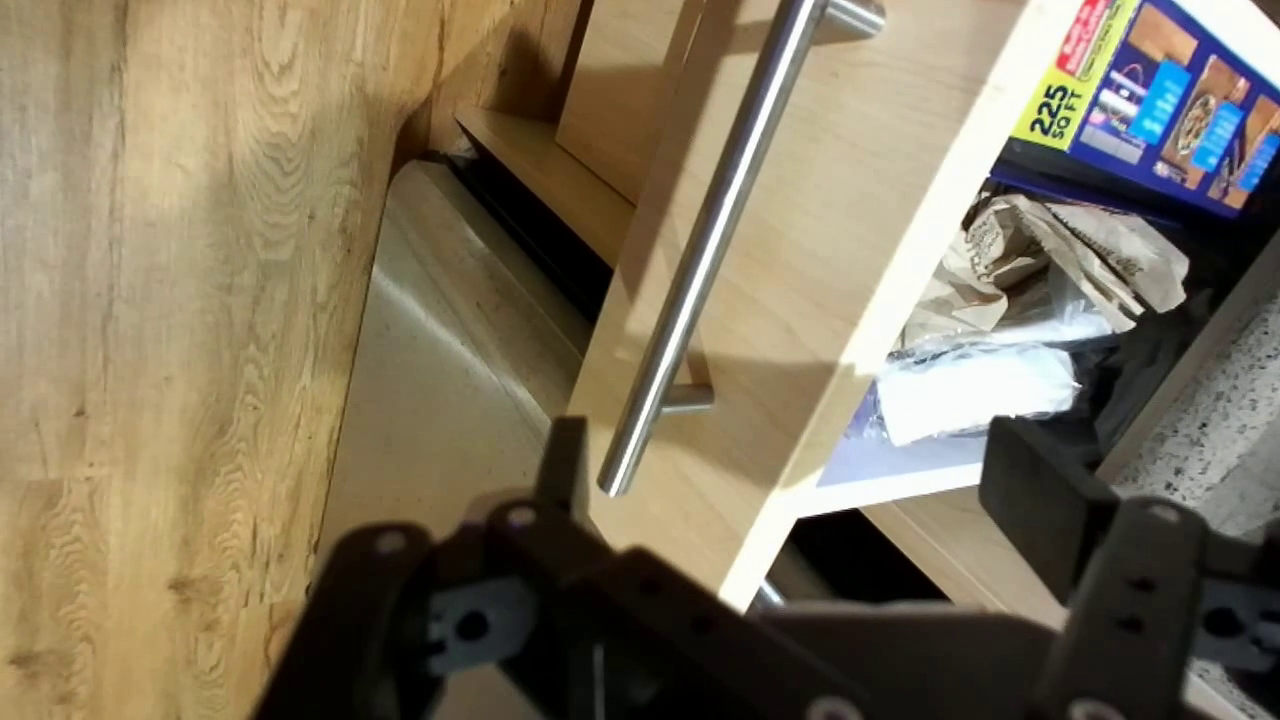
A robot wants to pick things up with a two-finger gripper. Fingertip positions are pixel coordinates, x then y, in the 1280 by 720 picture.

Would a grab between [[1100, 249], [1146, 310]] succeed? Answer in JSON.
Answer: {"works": false, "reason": "slips"}

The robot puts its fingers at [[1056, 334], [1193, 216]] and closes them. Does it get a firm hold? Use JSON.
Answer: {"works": true}

